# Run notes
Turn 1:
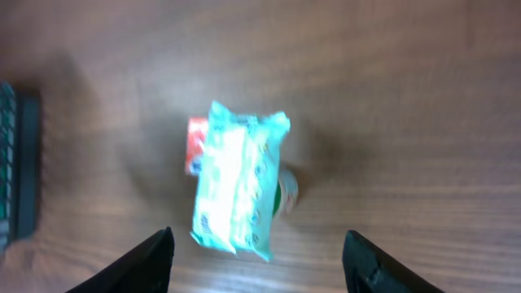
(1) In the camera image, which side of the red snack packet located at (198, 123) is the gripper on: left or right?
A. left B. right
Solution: B.
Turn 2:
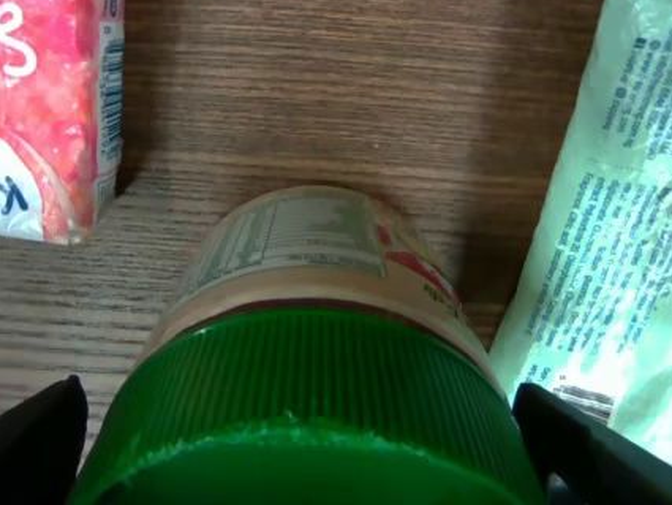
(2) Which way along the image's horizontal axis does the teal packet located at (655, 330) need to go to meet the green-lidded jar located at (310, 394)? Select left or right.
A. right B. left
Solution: B.
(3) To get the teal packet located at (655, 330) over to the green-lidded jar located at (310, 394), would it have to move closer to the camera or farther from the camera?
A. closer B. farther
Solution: A.
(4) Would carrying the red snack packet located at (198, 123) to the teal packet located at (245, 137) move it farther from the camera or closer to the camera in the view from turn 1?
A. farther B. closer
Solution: B.
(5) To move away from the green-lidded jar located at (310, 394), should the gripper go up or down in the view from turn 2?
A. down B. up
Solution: A.
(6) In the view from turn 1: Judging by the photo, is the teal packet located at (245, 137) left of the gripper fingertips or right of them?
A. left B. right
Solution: A.
